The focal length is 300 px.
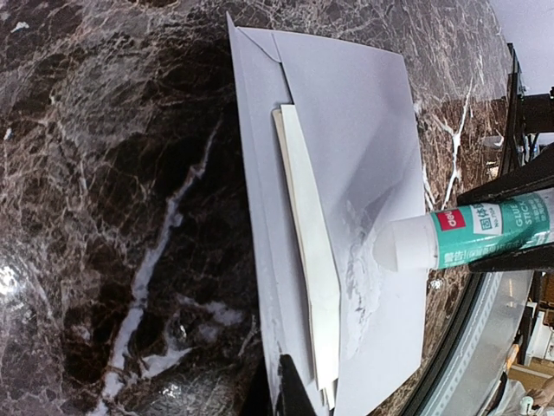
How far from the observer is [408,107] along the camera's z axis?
0.157 meters

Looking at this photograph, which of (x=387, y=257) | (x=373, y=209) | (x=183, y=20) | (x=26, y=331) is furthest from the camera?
(x=373, y=209)

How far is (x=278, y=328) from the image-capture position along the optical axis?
0.111 meters

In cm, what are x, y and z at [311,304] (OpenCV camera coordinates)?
(1.7, 4.0, 11.9)

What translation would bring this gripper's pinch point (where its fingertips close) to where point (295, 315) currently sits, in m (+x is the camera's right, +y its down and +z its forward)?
(0.008, -0.011, 0.023)

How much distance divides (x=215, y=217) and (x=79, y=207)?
45 millimetres

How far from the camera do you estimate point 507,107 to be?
1.047 feet

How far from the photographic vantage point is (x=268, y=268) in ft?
0.356

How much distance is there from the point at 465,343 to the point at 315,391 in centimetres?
22.4

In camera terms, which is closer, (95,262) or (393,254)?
(95,262)

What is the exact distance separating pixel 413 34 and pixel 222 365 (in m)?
0.226

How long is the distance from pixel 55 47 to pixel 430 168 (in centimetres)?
20.6

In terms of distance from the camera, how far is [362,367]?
0.476 feet

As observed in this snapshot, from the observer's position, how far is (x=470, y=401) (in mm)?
325

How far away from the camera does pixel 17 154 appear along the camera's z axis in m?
0.064

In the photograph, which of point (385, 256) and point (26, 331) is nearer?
point (26, 331)

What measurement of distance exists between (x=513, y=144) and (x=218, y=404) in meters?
0.457

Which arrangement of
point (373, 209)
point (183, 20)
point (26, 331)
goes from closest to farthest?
point (26, 331) < point (183, 20) < point (373, 209)

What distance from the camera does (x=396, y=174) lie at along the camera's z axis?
15.0 centimetres

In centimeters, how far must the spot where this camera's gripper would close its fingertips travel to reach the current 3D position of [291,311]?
2.6

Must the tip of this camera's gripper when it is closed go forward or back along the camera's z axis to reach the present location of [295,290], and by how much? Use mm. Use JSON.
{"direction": "forward", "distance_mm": 22}

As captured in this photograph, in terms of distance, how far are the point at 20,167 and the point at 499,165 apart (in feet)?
1.363

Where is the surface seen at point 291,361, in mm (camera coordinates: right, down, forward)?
(7, 48, 86)

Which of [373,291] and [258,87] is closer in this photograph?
[258,87]

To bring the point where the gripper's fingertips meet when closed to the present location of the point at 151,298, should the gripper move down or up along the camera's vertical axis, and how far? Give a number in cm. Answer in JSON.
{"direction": "up", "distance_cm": 2.5}

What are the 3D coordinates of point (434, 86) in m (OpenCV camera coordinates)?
(0.120, -0.089, 0.180)

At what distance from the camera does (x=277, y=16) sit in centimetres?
10.8
